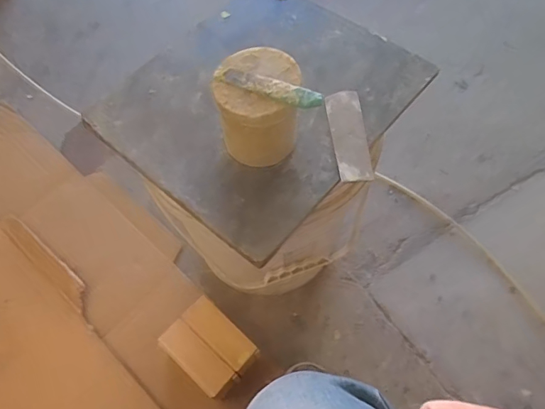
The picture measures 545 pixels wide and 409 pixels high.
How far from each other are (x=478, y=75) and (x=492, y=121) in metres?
0.128

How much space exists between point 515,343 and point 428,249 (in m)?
0.206

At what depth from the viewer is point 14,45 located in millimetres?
1095

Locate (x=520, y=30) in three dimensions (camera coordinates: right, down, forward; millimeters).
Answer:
(552, -388, 1026)

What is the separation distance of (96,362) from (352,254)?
0.485 metres

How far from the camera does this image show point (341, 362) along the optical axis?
2.507 feet

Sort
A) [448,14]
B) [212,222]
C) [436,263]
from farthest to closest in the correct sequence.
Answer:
[448,14] → [436,263] → [212,222]

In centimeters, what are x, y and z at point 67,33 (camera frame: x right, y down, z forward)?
(-49.9, -41.6, 112.2)

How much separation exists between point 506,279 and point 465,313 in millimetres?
100

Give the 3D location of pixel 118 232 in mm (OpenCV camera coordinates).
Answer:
(-293, 53, 874)

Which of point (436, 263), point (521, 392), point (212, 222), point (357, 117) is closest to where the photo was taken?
point (212, 222)

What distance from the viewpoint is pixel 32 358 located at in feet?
2.580

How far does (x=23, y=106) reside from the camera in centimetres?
102.5

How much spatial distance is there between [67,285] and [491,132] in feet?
2.908

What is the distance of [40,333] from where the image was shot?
2.622ft

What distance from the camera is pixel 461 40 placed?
1077 mm

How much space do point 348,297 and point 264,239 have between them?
40.4 centimetres

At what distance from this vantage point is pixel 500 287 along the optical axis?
804 mm

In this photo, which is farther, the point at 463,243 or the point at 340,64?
the point at 463,243

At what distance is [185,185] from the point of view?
48.5 cm

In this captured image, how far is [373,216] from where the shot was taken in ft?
2.919

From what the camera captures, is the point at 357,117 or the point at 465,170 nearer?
the point at 357,117

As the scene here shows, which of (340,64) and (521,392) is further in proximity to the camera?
(521,392)
